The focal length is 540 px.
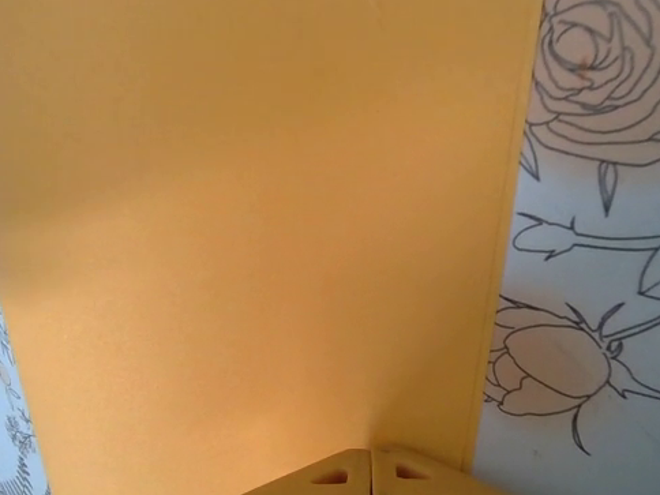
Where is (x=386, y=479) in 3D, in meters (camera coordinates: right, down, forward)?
(0.008, 0.034, 0.076)

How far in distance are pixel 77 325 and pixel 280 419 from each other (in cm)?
7.3

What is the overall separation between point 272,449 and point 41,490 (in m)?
0.154

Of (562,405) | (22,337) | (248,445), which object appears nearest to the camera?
(562,405)

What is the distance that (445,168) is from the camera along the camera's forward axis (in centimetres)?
6.9

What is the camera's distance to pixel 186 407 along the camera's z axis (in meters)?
0.121

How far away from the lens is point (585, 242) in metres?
0.061

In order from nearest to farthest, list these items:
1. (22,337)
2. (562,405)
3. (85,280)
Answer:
(562,405), (85,280), (22,337)

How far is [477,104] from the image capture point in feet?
0.211

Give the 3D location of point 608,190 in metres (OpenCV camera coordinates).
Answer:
(0.031, -0.006, 0.059)

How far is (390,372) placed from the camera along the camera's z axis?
0.082m

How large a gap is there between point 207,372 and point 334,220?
50 mm

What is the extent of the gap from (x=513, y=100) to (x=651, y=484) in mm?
50

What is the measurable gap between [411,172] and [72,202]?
3.61 inches

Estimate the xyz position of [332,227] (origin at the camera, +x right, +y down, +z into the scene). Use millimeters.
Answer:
(0, -3, 82)

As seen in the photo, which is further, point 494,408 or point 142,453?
point 142,453

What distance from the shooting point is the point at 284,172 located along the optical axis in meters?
0.085

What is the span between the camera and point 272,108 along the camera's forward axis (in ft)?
0.272

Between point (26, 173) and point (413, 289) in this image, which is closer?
point (413, 289)

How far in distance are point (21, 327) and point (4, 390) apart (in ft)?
0.187

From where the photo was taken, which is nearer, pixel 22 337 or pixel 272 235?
pixel 272 235

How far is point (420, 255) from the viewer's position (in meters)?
0.074

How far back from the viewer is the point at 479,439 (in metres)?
0.077
